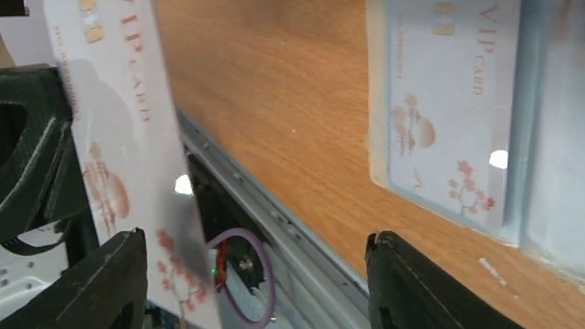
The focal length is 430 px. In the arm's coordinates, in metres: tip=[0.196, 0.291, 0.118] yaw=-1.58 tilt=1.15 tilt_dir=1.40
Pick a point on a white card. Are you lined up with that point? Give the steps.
White card: pixel (99, 18)
Spot straight below the gripper: (537, 170)
Offset right in the image ≈ -0.033 m
Offset up in the image ≈ 0.050 m
Image right, in the arm's axes = (cos(yaw), sin(yaw)) = (cos(-1.58), sin(-1.58)) = (-0.009, -1.000)
Image up, in the arm's axes = (-sin(yaw), cos(yaw)) = (1.000, -0.009)
Move = offset right × image right + offset up × image up = -0.033 × (-0.009, -1.000) + 0.050 × (1.000, -0.009) = (0.050, 0.033) m
Target = tip + move = (0.196, 0.291) + (0.050, 0.033) = (0.246, 0.324) m
Length of the move = √(0.050² + 0.033²) = 0.060 m
Lined up (within 0.02 m)? 0.060 ≥ 0.02, so no
